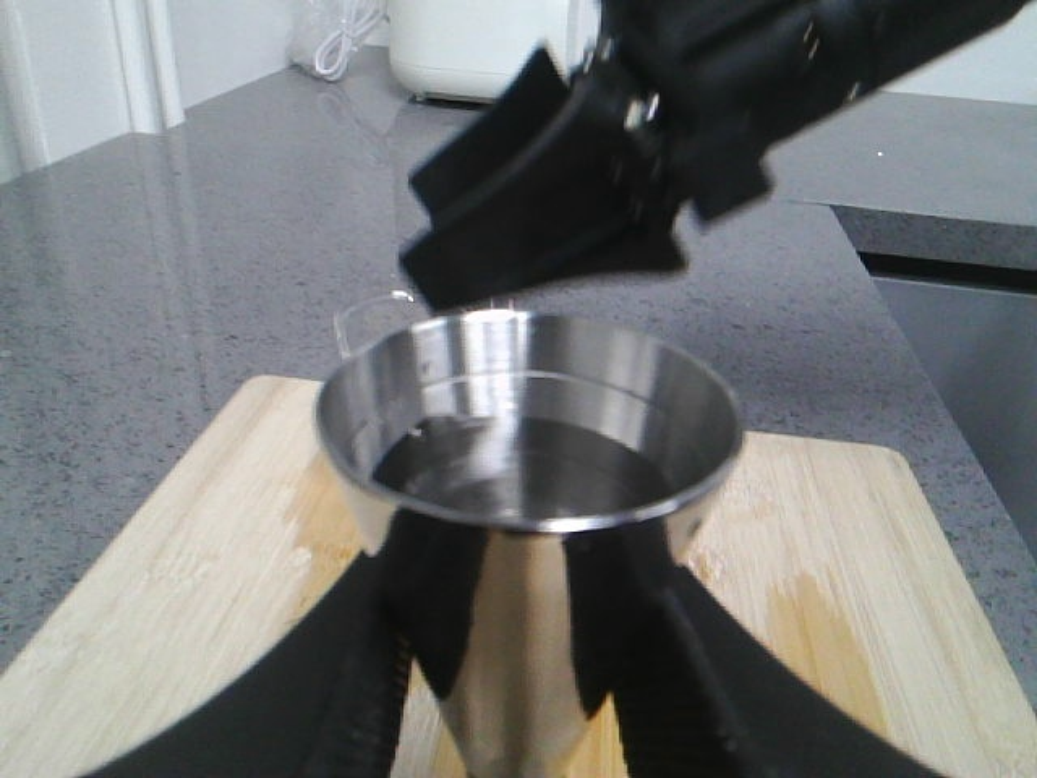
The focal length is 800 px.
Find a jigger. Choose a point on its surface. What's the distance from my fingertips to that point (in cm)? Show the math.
Where the fingertips would meet: at (516, 583), depth ≈ 11.6 cm
Jigger: at (530, 461), depth ≈ 11.2 cm
Forward = object depth - fingertip depth = 11.2 - 11.6 = -0.4 cm
Right of the fingertips ≈ 0.2 cm
Down from the fingertips ≈ -1.8 cm
Distance = sqrt(forward^2 + right^2 + down^2) = sqrt((-0.4)^2 + 0.2^2 + (-1.8)^2) = 1.9 cm
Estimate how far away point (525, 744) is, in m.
0.098
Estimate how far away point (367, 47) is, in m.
1.134
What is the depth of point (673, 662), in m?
0.091
